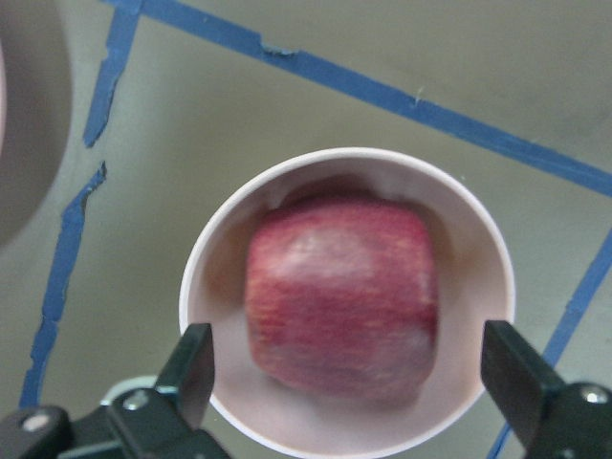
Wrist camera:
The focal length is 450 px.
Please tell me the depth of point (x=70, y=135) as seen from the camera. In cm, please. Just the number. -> 19.1
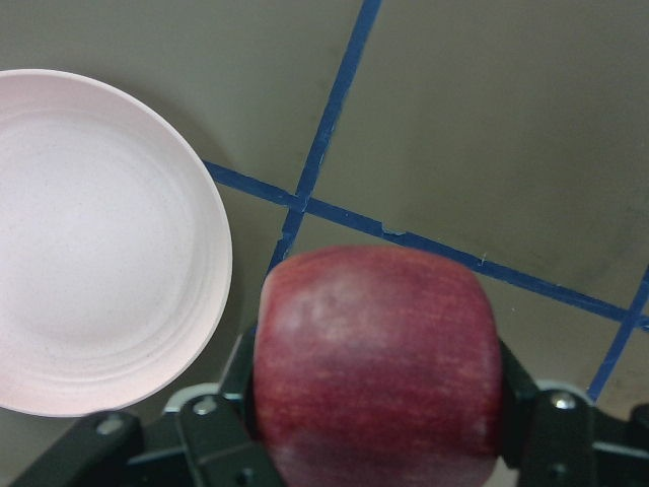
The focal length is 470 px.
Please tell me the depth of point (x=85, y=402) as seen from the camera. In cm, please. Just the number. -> 28.7
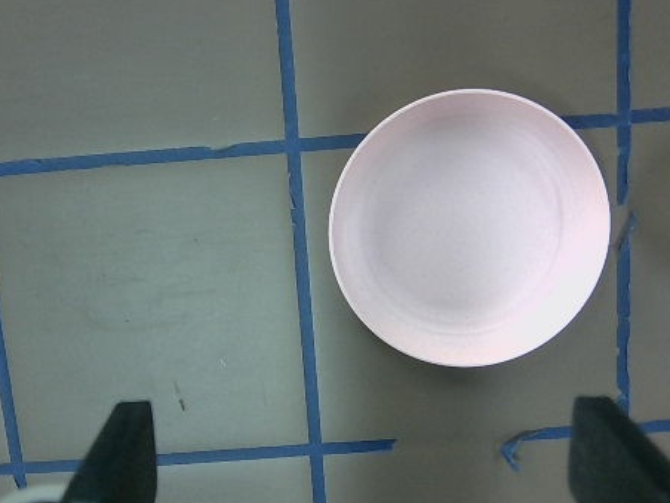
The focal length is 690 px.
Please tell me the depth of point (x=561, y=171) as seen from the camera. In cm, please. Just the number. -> 49.8
